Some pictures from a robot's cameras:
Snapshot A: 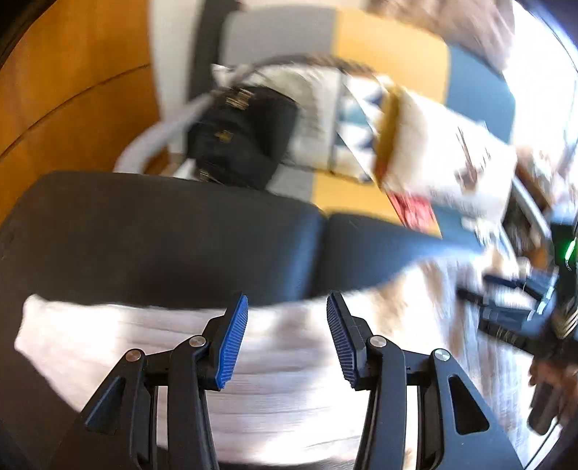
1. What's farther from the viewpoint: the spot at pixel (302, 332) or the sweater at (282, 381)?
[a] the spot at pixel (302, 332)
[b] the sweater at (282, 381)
a
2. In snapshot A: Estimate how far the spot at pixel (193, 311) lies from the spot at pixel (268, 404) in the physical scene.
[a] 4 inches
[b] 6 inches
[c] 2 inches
a
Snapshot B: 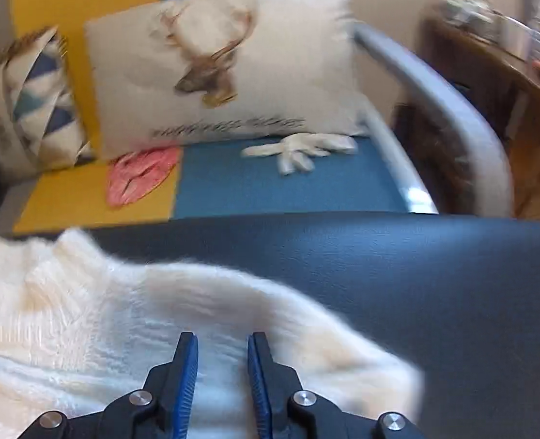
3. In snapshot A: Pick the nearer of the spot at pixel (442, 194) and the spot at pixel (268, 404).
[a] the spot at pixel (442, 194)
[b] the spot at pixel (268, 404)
b
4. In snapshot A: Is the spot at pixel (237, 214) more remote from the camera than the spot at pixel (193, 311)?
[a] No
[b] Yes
b
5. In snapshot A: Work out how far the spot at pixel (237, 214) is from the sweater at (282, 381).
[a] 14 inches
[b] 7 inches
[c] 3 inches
b
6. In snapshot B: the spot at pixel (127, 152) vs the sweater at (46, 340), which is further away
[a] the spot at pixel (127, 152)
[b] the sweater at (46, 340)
a
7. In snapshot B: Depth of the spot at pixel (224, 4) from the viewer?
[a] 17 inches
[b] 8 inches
a
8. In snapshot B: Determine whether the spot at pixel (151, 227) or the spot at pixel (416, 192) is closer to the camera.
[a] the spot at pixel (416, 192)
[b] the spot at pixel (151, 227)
b
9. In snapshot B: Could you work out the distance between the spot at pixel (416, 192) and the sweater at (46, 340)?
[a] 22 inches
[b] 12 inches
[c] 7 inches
a
